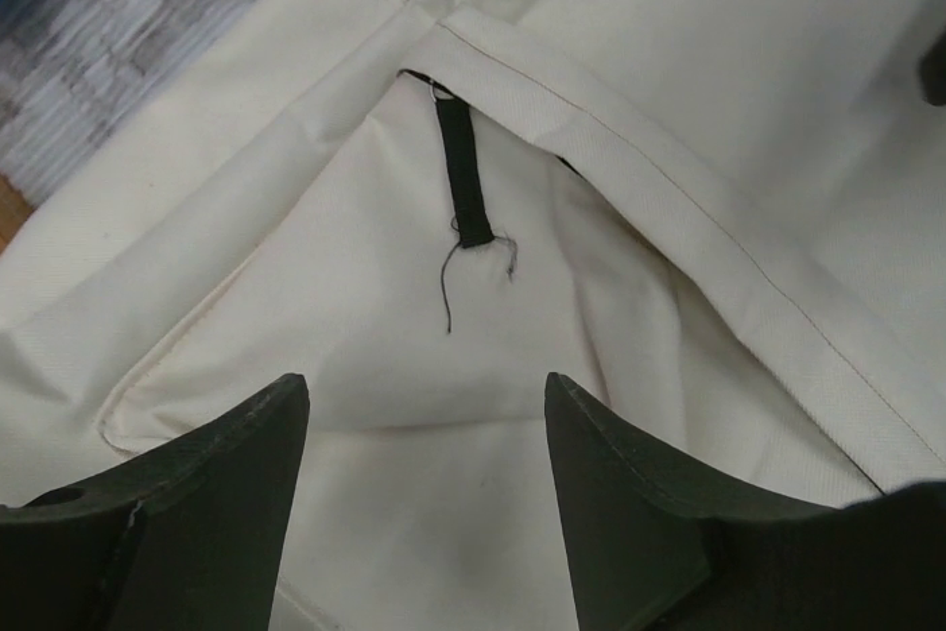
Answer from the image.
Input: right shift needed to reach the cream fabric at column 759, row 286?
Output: yep
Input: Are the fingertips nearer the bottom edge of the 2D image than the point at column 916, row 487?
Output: nope
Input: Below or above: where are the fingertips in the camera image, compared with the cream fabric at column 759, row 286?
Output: below
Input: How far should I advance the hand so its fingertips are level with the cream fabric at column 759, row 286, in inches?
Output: approximately 1.5 in
